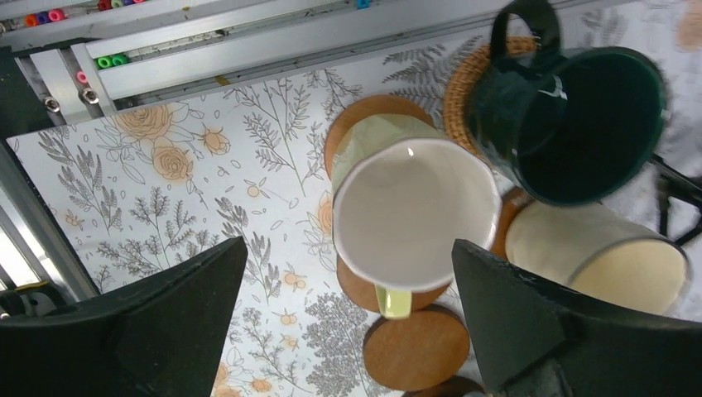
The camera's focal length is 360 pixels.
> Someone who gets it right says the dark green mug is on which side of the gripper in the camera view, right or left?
Right.
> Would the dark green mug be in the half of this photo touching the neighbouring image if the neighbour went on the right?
Yes.
